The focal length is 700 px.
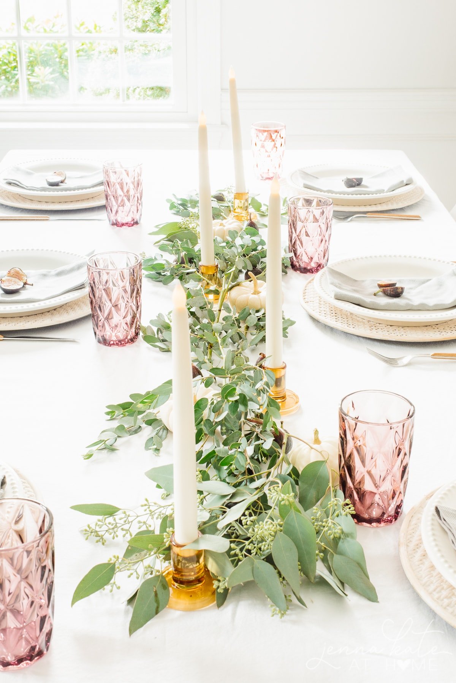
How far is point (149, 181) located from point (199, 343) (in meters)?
1.12

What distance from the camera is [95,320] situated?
1.06 m

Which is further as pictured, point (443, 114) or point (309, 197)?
point (443, 114)

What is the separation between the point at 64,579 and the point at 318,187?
4.45 ft

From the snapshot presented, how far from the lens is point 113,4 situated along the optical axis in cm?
320

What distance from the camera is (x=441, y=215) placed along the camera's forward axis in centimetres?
167

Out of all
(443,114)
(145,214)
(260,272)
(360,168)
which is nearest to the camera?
(260,272)

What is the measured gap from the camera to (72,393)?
917 mm

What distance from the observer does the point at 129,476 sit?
2.42 feet

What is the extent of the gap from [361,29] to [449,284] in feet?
7.68

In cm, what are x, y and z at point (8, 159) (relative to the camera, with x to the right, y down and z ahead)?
(-65, -54, 210)

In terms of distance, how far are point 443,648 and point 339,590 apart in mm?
84

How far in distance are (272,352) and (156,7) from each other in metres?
2.85

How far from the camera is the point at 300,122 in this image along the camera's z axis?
129 inches

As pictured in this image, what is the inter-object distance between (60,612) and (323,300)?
0.76 meters

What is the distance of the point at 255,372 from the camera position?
0.77 metres

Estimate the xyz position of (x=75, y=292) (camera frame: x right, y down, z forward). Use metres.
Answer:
(-0.25, -0.08, 1.15)

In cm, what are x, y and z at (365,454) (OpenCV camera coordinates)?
(13, 10, 64)

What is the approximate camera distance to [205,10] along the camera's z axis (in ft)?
10.0

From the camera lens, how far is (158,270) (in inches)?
51.4

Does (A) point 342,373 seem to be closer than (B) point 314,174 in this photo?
Yes

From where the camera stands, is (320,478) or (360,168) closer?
(320,478)

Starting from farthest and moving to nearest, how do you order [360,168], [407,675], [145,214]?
[360,168] > [145,214] > [407,675]
